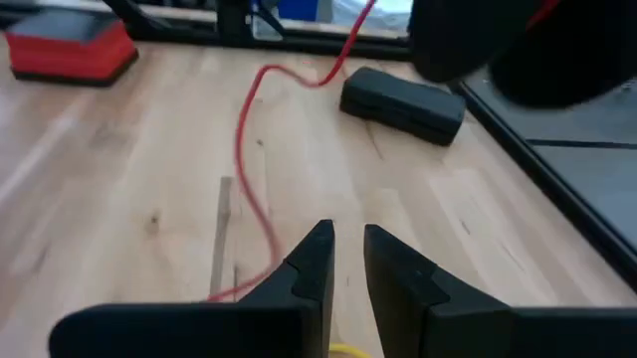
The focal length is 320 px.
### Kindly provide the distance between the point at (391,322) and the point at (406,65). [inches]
23.6in

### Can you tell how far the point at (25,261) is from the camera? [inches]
8.9in

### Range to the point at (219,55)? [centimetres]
52.1cm

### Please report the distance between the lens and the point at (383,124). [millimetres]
431mm

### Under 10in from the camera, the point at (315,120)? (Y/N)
N

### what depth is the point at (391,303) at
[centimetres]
7.7cm

